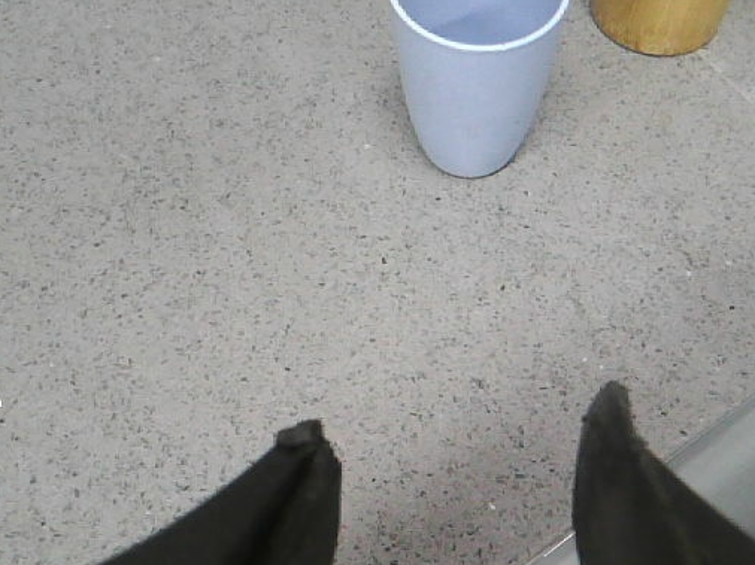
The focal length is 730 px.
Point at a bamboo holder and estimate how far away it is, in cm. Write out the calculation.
Pixel: (664, 12)
Endpoints: (594, 20), (721, 20)
Apparent span = 721 - 594 = 127 px
True span ≈ 7.3 cm
Depth = focal length × true span / apparent span = 730 × 7.3 / 127 = 42.0 cm
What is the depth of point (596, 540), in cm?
11.2
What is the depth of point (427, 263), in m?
0.37
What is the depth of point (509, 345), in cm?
35.4
